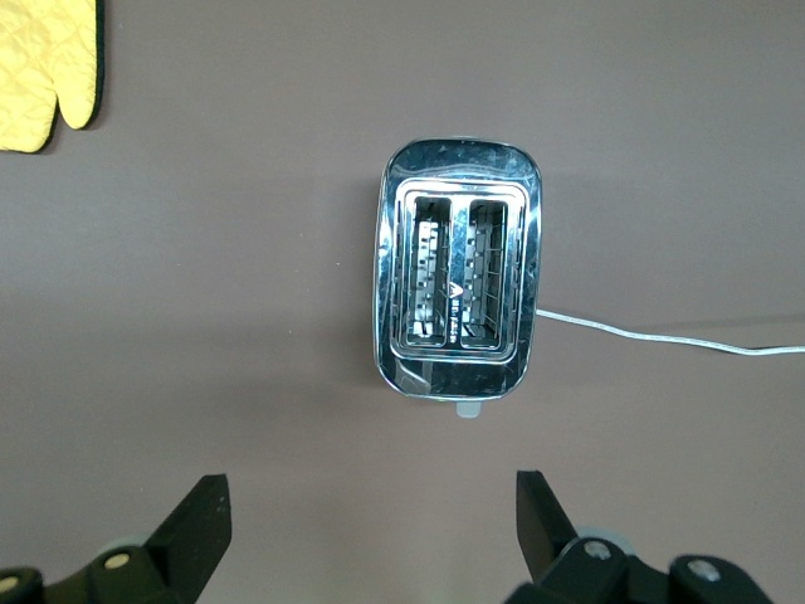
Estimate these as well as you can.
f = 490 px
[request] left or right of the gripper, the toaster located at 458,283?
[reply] right
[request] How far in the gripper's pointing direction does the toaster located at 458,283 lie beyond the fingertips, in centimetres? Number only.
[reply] 30.6
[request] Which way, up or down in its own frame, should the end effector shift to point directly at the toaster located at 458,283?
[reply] up
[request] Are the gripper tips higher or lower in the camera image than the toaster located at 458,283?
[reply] lower
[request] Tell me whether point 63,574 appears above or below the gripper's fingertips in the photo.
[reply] below
